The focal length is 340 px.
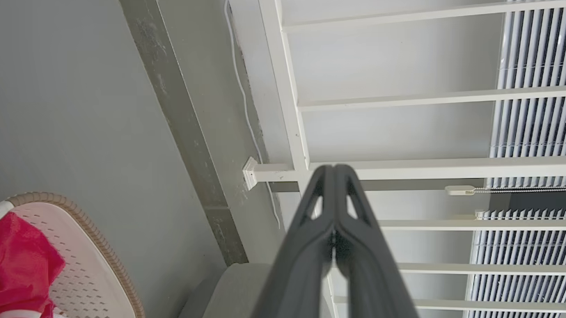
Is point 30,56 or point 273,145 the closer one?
point 30,56

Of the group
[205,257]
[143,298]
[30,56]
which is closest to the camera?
[30,56]

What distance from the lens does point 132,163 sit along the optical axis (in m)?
0.68

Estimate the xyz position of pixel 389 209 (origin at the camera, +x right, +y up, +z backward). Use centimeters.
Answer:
(38.3, -18.1, -119.9)

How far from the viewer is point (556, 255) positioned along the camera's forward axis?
978mm

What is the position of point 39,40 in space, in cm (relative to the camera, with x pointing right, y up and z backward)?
(-34.9, 17.1, -51.5)

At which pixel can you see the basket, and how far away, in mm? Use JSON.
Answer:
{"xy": [99, 280], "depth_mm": 471}

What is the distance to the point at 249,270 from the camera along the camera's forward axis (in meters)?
0.78

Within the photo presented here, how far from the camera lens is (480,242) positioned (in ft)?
3.38

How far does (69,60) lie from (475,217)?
1.08m

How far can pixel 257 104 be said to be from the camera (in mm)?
1133

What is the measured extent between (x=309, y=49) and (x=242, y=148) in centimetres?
35.8

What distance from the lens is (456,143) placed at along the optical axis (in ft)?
3.50

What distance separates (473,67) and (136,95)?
87.7 centimetres

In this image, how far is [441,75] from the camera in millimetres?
964

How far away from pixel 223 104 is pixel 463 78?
0.69m

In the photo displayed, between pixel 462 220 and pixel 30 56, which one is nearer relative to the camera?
pixel 30 56

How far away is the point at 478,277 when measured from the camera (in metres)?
1.10
